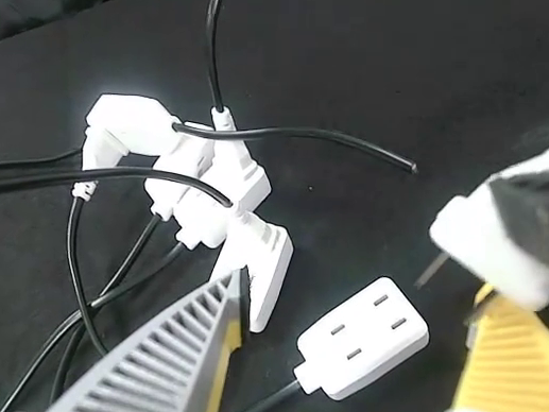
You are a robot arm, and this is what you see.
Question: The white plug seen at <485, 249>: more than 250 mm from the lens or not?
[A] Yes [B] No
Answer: B

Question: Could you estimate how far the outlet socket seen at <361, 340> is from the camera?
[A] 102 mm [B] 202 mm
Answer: B

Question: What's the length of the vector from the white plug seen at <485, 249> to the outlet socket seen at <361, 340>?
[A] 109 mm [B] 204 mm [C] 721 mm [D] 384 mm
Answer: A

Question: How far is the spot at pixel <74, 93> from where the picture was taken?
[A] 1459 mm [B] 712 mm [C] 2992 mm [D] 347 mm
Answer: D

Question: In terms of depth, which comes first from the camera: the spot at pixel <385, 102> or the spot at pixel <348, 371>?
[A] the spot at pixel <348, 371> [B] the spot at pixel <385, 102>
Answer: A

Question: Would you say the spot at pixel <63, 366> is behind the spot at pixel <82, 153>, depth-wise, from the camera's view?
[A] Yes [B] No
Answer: B

